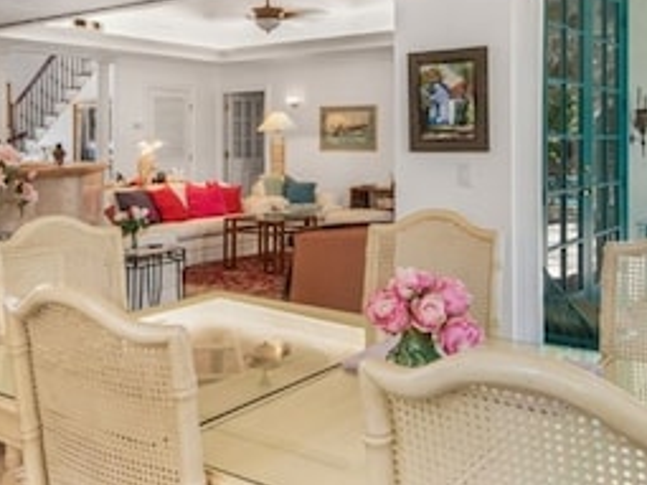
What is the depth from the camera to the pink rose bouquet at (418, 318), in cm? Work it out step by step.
Edges: (376, 330), (471, 296)
Actual size across the view ≈ 20.4 cm
Size in the image = √((471 − 376)² + (330 − 296)²) = 101 px
Focal length ≈ 770 px
Depth = focal length × actual size / size in the image = 770 × 20.4 / 101 = 155.5 cm
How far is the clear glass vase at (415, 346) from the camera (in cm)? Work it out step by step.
Edges: (389, 352), (441, 352)
Actual size across the view ≈ 10.8 cm
Size in the image = 441 − 389 = 52 px
Depth = focal length × actual size / size in the image = 770 × 10.8 / 52 = 159.9 cm
